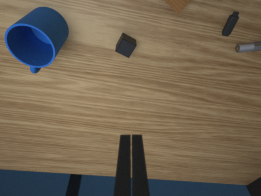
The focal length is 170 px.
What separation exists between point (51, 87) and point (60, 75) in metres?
0.047

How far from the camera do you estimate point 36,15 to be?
275 mm

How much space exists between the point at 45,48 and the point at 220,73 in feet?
1.301

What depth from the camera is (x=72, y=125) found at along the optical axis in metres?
0.540

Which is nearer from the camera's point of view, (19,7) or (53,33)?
(53,33)

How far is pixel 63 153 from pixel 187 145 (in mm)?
465

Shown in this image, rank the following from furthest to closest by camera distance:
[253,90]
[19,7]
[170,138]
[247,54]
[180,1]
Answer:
[170,138] > [253,90] > [247,54] > [19,7] > [180,1]

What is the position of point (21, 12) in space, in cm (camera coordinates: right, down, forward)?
(-20.2, -15.9, 31.6)

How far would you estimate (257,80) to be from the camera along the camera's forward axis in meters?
0.431

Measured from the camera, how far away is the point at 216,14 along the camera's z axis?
324 mm

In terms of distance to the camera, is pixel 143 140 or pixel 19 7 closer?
pixel 19 7

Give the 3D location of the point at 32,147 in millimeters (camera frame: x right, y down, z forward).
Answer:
(-354, 180, 619)

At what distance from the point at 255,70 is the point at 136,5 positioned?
32.4 centimetres

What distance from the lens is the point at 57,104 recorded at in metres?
0.476

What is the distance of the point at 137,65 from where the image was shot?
1.299ft

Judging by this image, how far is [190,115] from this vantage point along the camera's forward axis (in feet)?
1.692

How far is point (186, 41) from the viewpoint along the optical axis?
0.360 meters
